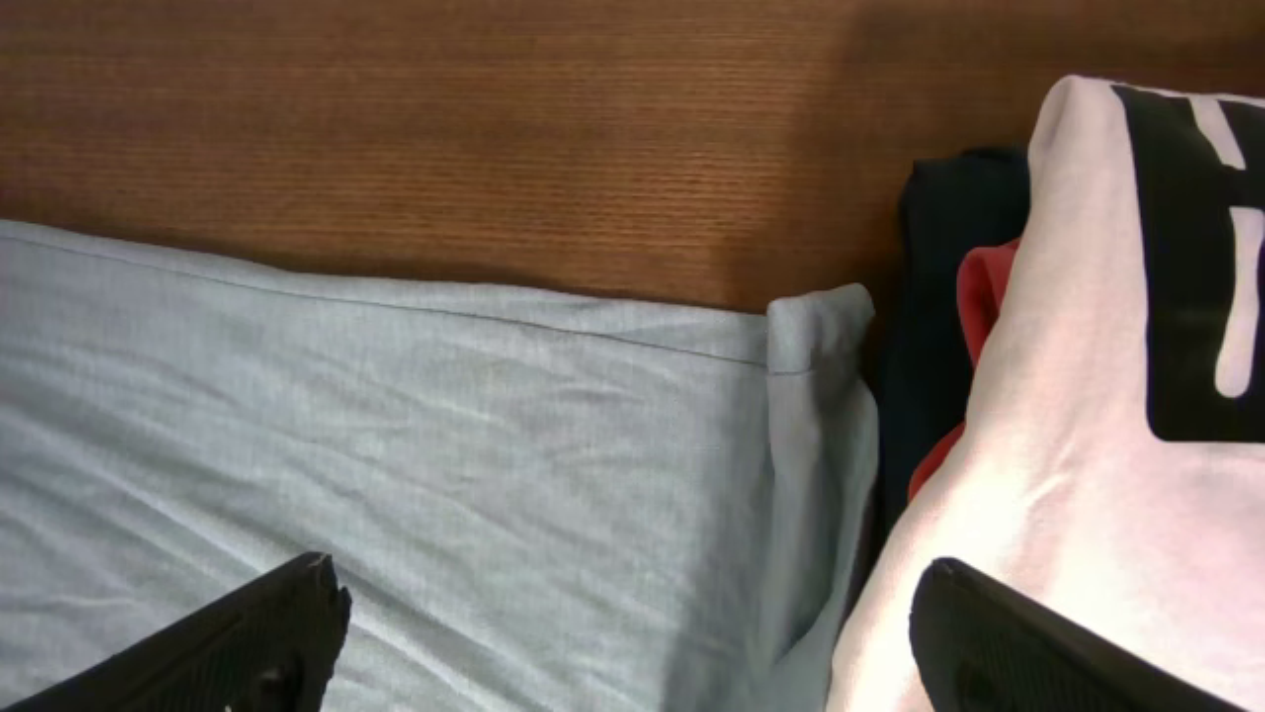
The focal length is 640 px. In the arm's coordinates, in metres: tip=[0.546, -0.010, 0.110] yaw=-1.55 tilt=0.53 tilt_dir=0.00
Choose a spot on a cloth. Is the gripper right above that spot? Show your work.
Cloth: at (574, 467)
Spot straight below the gripper: (622, 496)
Offset right in the image ≈ -0.016 m
Offset up in the image ≈ 0.009 m
Image right, in the arm's axes = (cos(yaw), sin(yaw)) = (cos(-1.55), sin(-1.55)) = (0.021, -1.000)
Image up, in the arm's axes = (-sin(yaw), cos(yaw)) = (1.000, 0.021)
Move = offset right * image right + offset up * image up = -0.016 * (0.021, -1.000) + 0.009 * (1.000, 0.021) = (0.009, 0.016) m
Target = tip + move = (0.546, -0.010) + (0.009, 0.016) = (0.555, 0.006) m
Length of the move = sqrt(0.009^2 + 0.016^2) = 0.018 m
Lined up (within 0.02 m)? 0.018 < 0.02, so yes
